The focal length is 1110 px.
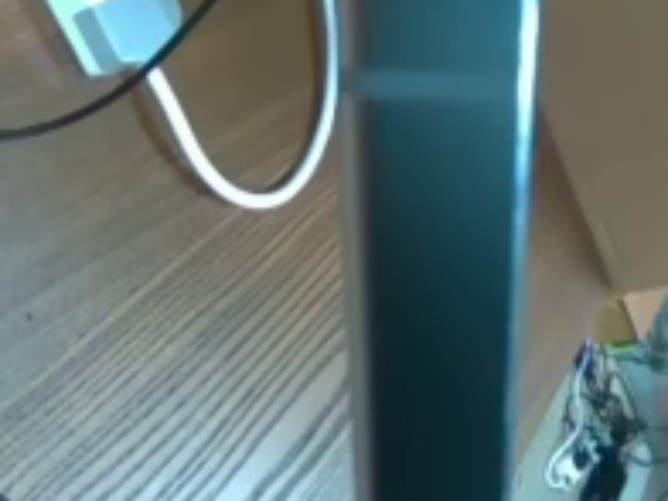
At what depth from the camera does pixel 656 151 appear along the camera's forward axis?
0.876 metres

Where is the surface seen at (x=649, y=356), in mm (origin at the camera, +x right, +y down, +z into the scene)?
(807, 270, 2750)

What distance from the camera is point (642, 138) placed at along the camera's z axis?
0.876m

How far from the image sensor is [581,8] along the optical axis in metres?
0.848

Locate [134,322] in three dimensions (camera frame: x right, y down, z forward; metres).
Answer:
(-0.092, 0.035, 0.531)

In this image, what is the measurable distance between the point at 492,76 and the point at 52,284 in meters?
0.472

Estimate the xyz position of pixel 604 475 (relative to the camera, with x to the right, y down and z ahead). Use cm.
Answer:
(71.5, 59.2, 282.4)

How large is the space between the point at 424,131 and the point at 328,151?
2.071 ft

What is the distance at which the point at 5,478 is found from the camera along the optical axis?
0.462 m

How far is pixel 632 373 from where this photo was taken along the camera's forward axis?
2.794m

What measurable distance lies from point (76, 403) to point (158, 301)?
0.231 ft

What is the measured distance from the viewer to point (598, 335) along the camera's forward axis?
3.045ft

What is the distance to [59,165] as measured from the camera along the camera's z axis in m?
0.517

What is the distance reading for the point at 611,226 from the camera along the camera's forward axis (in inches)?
36.80

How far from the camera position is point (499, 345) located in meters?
0.054
